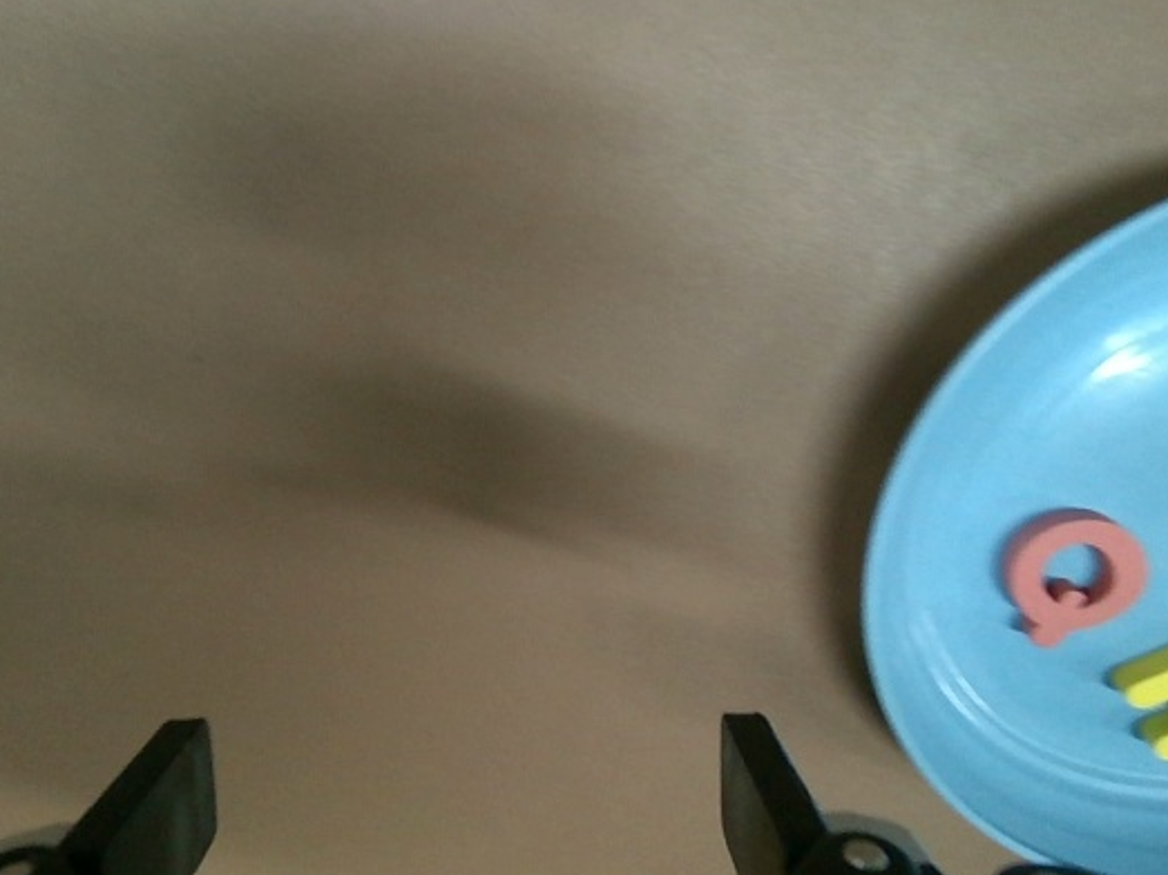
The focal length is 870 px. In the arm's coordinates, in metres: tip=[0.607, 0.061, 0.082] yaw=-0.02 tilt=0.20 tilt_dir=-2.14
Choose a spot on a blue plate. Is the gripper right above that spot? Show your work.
Blue plate: pixel (968, 612)
Spot straight below the gripper: (515, 535)
Gap right in the picture: about 0.123 m
Gap up in the picture: about -0.017 m
Picture right, in the arm's axes = (cos(yaw), sin(yaw)) = (cos(-0.02), sin(-0.02)) = (1.000, -0.020)
Picture up, in the arm's axes = (-sin(yaw), cos(yaw)) = (0.020, 1.000)
Move = gap right * picture right + gap up * picture up = 0.123 * (1.000, -0.020) + (-0.017) * (0.020, 1.000) = (0.123, -0.019) m
Target = tip + move = (0.607, 0.061) + (0.123, -0.019) = (0.730, 0.042) m
Distance to move = sqrt(0.123^2 + (-0.019)^2) = 0.124 m
Lined up (within 0.02 m)? 0.124 >= 0.02, so no
